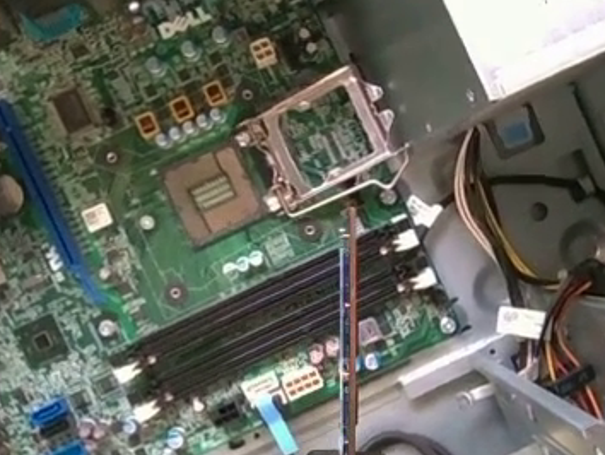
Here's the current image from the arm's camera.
Q1. i need the depth for the point at 57,406
Use centimetres. Format: JSON
A1. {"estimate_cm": 33.2}

Q2. How far does the camera sit from the point at 494,252? Use centimetres. Format: JSON
A2. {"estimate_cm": 34.7}

Q3. Give the 3D distance separating the point at 170,14 and the point at 57,406. Use centimetres. Format: JSON
A3. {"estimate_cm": 20.5}

Q4. Compute the depth of the point at 170,14 in camera coordinates. Use centimetres. Format: JSON
A4. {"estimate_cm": 34.5}

Q5. Measure the point at 494,252 to the point at 140,259, straight line. Use centimetres. Format: JSON
A5. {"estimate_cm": 18.1}

Q6. Range to the point at 89,106? Use centimetres. Format: JSON
A6. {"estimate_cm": 34.3}

Q7. what is distance of the point at 140,259 to the camera
Use centimetres. Format: JSON
A7. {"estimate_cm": 34.1}

